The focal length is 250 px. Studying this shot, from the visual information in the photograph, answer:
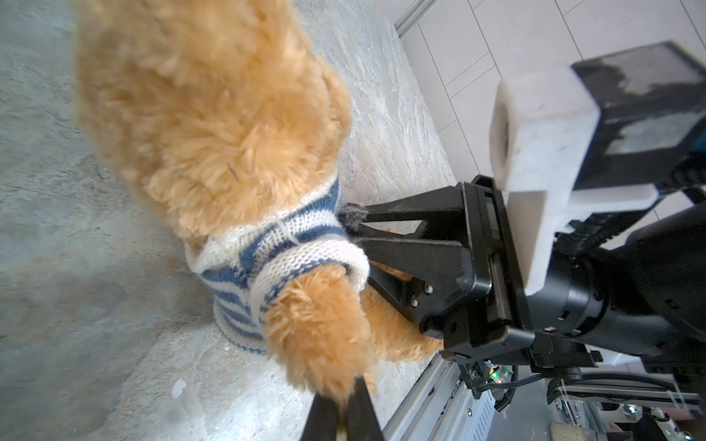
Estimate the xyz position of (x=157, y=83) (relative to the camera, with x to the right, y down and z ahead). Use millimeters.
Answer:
(-46, -36, 62)

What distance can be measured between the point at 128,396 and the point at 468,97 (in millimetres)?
838

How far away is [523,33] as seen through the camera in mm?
586

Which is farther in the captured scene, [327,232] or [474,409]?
[474,409]

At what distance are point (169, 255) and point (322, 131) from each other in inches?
5.71

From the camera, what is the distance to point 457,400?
34.9 centimetres

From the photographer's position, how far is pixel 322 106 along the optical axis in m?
0.086

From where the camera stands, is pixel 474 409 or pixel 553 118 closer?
pixel 553 118

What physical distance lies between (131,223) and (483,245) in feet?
0.700

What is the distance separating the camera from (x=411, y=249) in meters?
0.133

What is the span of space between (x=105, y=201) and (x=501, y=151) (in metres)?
0.214

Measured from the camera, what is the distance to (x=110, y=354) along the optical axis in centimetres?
13.6

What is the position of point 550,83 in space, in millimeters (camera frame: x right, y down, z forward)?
(63, -42, 74)

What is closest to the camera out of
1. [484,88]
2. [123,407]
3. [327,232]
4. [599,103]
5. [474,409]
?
[599,103]

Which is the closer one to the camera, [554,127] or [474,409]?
[554,127]

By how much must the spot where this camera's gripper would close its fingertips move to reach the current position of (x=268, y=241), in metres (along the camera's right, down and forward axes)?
(-0.026, -0.048, -0.004)

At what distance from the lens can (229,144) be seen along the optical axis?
72 mm

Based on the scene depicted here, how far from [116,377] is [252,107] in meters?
0.159

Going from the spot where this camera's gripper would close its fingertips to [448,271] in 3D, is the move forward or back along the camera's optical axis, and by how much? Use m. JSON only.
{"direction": "forward", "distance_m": 0.027}

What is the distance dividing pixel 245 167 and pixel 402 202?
0.341 ft

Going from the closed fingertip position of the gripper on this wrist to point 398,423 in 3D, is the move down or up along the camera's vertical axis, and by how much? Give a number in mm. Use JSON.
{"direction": "down", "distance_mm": 139}

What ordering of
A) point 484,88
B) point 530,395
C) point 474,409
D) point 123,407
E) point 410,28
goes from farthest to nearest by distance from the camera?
point 410,28 → point 484,88 → point 530,395 → point 474,409 → point 123,407

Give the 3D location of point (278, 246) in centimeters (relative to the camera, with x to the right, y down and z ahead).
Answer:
(-2.3, 0.4, 9.1)

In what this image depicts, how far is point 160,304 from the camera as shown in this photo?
158 mm

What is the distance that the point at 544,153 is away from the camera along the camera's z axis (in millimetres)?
72

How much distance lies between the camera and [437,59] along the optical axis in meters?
0.711

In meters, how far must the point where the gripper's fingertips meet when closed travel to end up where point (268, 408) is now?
0.124
